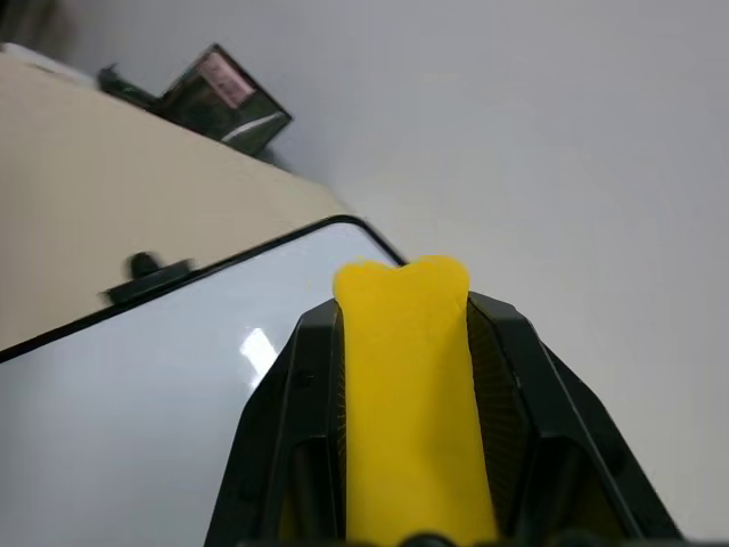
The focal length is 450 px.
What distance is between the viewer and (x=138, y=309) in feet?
0.505

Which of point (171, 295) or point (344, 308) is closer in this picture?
point (344, 308)

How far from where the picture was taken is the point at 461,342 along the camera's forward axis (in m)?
0.091

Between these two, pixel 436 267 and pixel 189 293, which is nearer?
pixel 436 267

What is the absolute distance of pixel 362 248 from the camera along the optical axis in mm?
179

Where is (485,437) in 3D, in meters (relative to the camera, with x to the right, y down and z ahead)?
(0.022, 0.028, 0.077)

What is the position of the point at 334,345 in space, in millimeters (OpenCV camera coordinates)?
(-4, 12, 75)

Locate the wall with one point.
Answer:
(547, 137)

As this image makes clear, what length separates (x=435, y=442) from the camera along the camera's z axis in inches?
3.14

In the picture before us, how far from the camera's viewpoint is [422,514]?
74mm

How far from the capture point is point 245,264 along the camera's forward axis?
6.68 inches

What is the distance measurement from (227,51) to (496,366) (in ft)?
3.026

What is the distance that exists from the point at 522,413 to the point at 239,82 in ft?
2.767

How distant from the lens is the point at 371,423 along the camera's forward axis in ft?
0.269

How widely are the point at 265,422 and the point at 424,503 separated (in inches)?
1.24

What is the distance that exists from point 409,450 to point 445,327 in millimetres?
26

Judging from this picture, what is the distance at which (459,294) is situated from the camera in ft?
0.319

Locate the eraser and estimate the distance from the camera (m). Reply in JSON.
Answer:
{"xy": [412, 399], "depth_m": 0.085}

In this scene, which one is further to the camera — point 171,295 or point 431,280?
point 171,295
